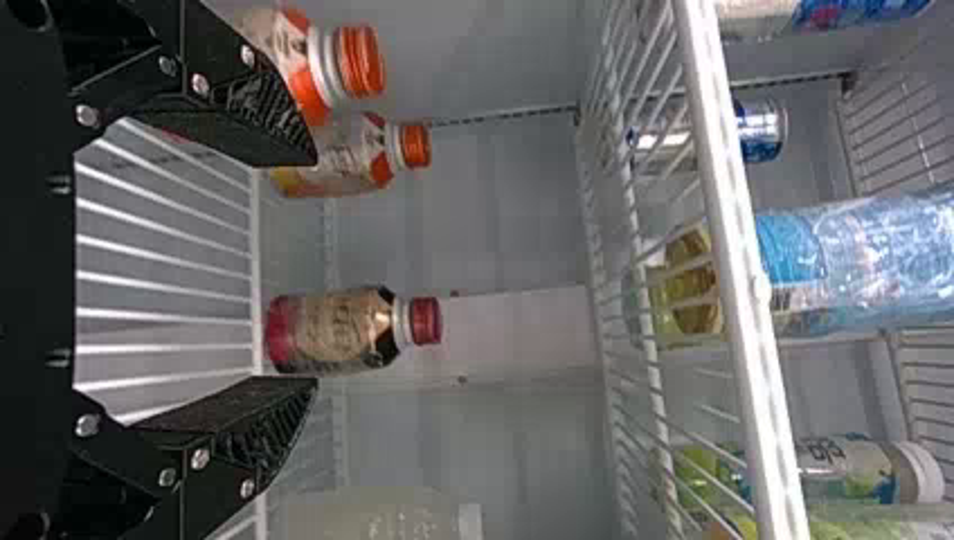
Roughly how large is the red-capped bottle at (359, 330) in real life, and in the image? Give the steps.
Physical size ≈ 12.9 cm
Edges: (265, 342), (440, 320)
Size in pixels = √((440 − 265)² + (342 − 320)²) = 176 px
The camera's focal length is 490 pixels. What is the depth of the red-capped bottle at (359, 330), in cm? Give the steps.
Distance = focal length × physical size / size in pixels = 490 × 12.9 / 176 = 35.9 cm
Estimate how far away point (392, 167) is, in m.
0.404
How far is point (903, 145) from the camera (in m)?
0.466
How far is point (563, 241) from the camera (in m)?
0.533
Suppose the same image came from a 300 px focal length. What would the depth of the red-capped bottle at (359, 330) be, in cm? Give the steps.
Distance = focal length × physical size / size in pixels = 300 × 12.9 / 176 = 22.0 cm
